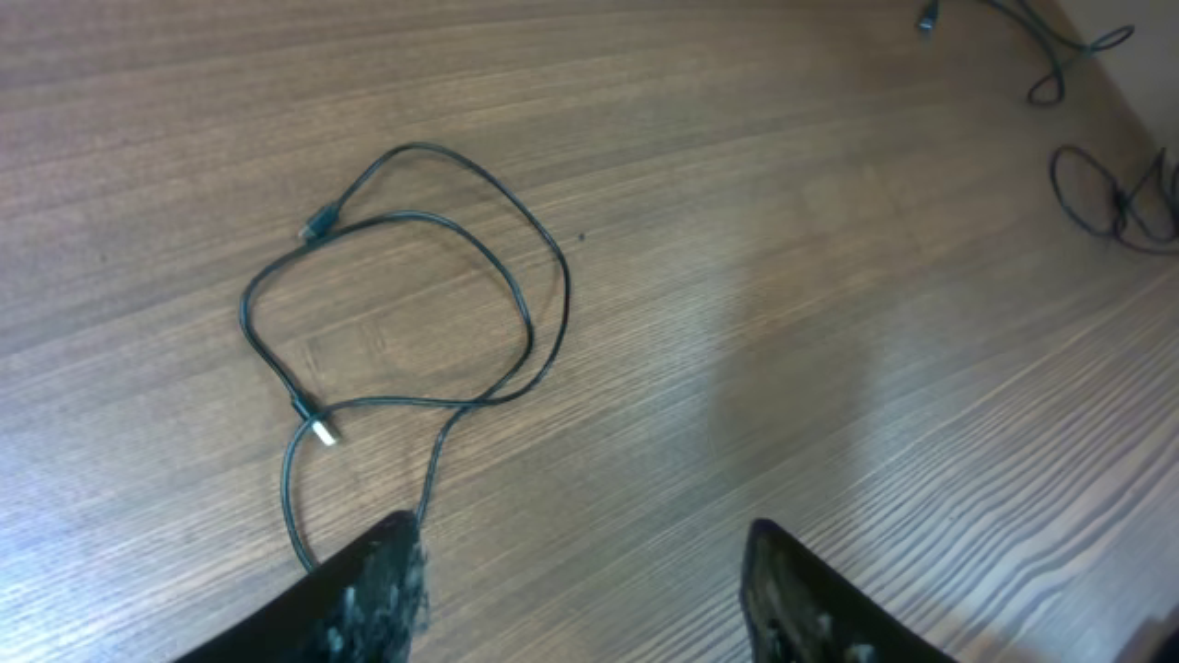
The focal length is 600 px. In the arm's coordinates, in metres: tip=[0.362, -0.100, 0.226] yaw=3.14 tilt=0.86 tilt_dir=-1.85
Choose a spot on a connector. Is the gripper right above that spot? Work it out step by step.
Connector: pixel (325, 218)
Going straight down, the gripper lands at: (446, 553)
Gap right in the picture: about -0.085 m
Gap up in the picture: about 0.177 m
Picture right, in the arm's axes = (cos(yaw), sin(yaw)) = (cos(3.14), sin(3.14)) = (-1.000, 0.002)
Picture up, in the arm's axes = (-sin(yaw), cos(yaw)) = (-0.002, -1.000)
Move = gap right * picture right + gap up * picture up = -0.085 * (-1.000, 0.002) + 0.177 * (-0.002, -1.000) = (0.085, -0.177) m
Target = tip + move = (0.362, -0.100) + (0.085, -0.177) = (0.447, -0.277) m
Distance to move = sqrt(0.085^2 + (-0.177)^2) = 0.196 m
Lined up (within 0.02 m)? 0.196 >= 0.02, so no
